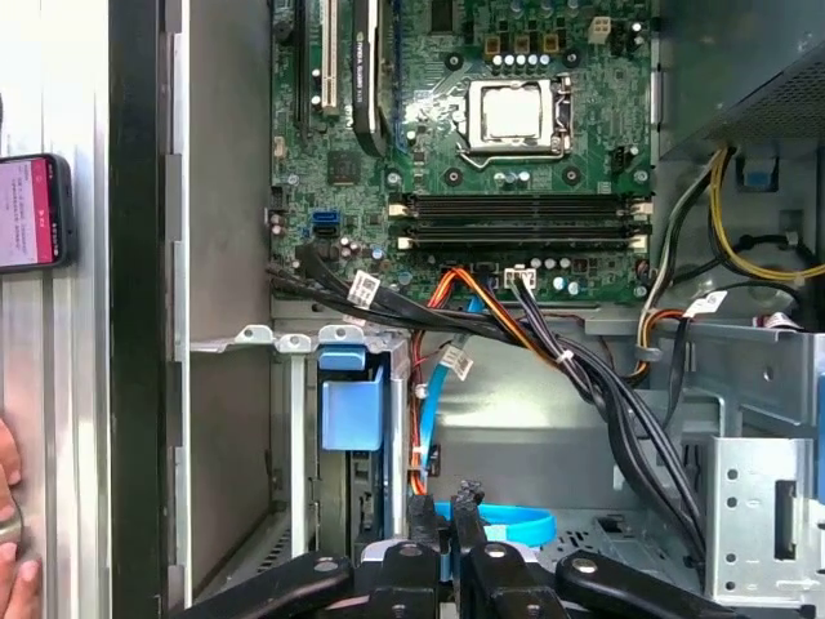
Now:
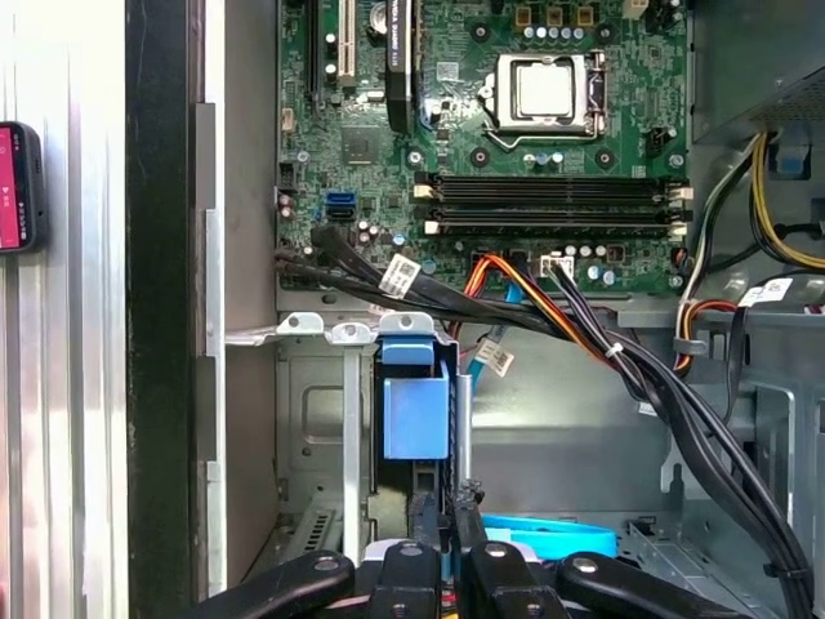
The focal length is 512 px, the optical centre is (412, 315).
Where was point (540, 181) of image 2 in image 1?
[509, 198]
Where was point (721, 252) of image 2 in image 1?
[688, 262]
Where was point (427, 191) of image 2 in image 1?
[401, 210]
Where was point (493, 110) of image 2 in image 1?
[465, 133]
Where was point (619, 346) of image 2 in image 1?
[569, 353]
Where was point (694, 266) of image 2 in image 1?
[656, 276]
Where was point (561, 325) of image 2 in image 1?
[515, 333]
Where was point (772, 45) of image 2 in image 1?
[715, 71]
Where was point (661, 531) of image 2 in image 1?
[629, 529]
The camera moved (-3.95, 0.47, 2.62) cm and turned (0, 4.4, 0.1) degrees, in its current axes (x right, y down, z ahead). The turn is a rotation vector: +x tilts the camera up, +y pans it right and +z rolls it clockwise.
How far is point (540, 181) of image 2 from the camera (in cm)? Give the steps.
Same point in image 1: (509, 198)
Lens distortion: small
Corrected for the turn = (509, 198) rotated by (0, -4.4, -0.1) degrees = (469, 199)
Disparity in x = 469 - 540 = -71 px
Pixels from centre = 469 - 412 = 57 px
Depth = (focal length * move right - pixels from centre * move ahead) / disparity = (512 * (-3.95) - 57 * 2.62) / (-71) = (-2022.4 - 149.34) / (-71) = -2171.74 / (-71) = 30.6 cm
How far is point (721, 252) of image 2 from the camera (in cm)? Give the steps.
Same point in image 1: (688, 262)
Lens distortion: small
Corrected for the turn = (688, 262) rotated by (0, -4.4, -0.1) degrees = (639, 264)
Disparity in x = 639 - 721 = -82 px
Pixels from centre = 639 - 412 = 227 px
Depth = (focal length * move right - pixels from centre * move ahead) / disparity = (512 * (-3.95) - 227 * 2.62) / (-82) = (-2022.4 - 594.74) / (-82) = -2617.14 / (-82) = 31.9 cm
